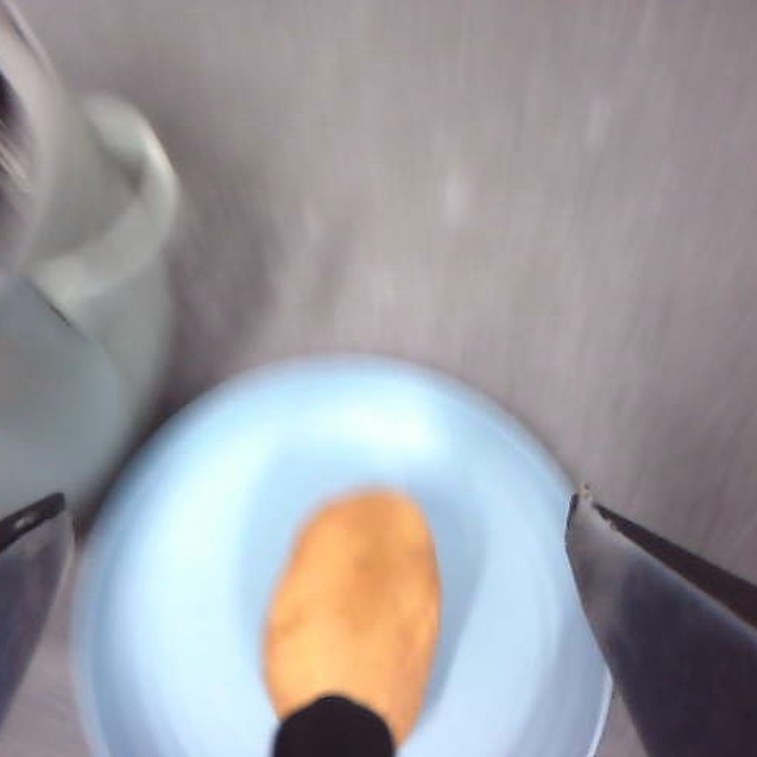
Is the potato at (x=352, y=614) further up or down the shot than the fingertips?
down
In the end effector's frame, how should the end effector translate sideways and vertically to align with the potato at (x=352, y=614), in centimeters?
1.0 to the right and 8.5 down
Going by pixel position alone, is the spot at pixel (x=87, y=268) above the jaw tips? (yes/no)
yes
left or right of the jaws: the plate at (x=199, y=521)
left
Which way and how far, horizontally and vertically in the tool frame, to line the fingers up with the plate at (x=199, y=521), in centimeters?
5.2 to the left and 9.7 down
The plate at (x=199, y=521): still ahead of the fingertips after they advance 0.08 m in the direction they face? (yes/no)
yes
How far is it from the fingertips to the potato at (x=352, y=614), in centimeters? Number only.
11.3
